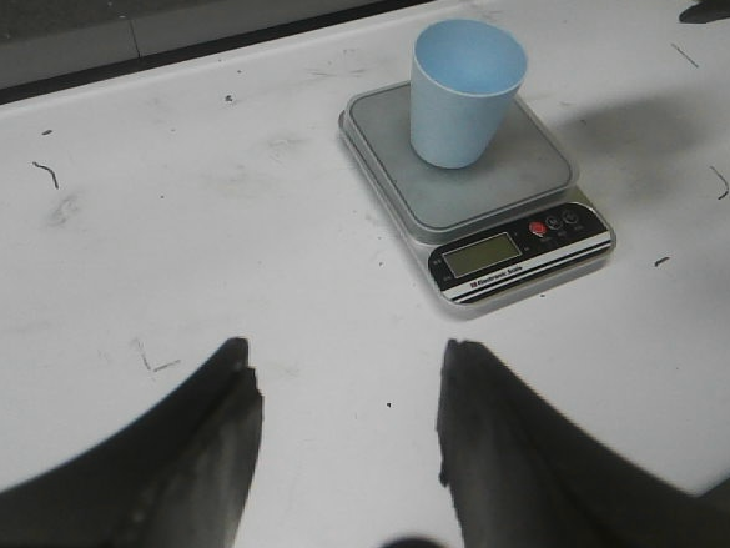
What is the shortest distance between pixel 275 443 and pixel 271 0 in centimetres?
38.5

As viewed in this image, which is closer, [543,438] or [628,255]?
[543,438]

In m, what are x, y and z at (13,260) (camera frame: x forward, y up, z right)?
(0.424, 0.010, -0.243)

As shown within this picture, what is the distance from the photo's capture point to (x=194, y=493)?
0.272 feet

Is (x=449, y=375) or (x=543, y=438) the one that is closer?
(x=543, y=438)

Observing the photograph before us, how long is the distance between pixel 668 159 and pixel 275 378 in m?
0.379

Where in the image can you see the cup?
[466,92]

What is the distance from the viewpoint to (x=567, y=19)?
621mm

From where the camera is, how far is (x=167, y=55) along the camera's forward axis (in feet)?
1.783

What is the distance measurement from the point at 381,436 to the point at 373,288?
10.3 centimetres

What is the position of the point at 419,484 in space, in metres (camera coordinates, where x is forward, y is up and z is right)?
(0.367, -0.123, 0.032)

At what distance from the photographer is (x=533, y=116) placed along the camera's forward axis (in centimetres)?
48.8

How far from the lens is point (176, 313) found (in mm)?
412

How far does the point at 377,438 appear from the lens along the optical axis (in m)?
0.379

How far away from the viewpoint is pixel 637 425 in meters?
0.396

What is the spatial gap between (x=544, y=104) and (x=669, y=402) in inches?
10.96

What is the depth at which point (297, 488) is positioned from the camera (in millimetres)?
360

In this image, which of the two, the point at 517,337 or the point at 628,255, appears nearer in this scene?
the point at 517,337
